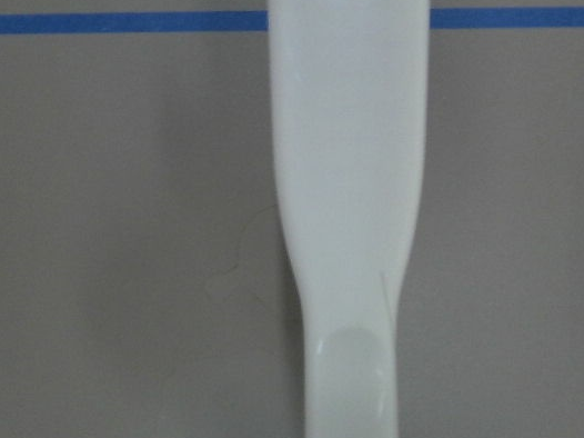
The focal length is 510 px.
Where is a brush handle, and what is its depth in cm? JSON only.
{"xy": [349, 17], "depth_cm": 12.8}
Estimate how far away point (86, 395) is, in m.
0.299
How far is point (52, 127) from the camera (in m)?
0.278
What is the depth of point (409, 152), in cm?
13.7
